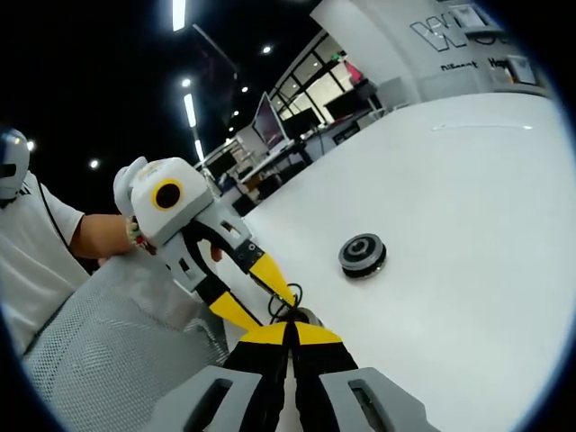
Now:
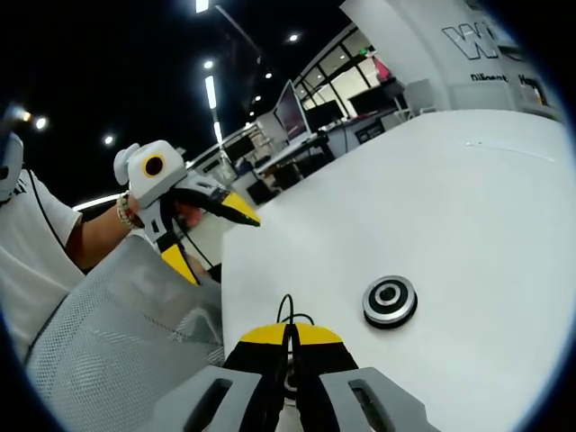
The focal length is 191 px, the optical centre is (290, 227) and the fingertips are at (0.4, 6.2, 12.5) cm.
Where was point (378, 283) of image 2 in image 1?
[351, 241]
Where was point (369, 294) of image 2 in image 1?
[343, 251]
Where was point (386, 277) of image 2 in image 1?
[357, 236]
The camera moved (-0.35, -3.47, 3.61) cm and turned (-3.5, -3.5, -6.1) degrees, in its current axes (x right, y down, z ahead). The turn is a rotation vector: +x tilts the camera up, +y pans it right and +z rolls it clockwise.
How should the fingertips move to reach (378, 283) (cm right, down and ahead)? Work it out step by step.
Match in image 1: (351, 241)
Lens distortion: too large to triangulate
Depth by eye ≈ 13.6 cm
Right of the camera ≈ 7.0 cm
Down from the camera ≈ 4.5 cm
From the fingertips = (right, down, depth) - fingertips = (7.0, 4.5, 13.6) - (0.4, 6.2, 12.5) = (6.6, -1.7, 1.1) cm
Between the fingers? no
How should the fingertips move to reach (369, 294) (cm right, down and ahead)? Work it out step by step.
Match in image 1: (343, 251)
Lens distortion: too large to triangulate
Depth by eye ≈ 13.3 cm
Right of the camera ≈ 6.1 cm
Down from the camera ≈ 5.3 cm
From the fingertips = (right, down, depth) - fingertips = (6.1, 5.3, 13.3) - (0.4, 6.2, 12.5) = (5.7, -0.9, 0.8) cm
Between the fingers? no
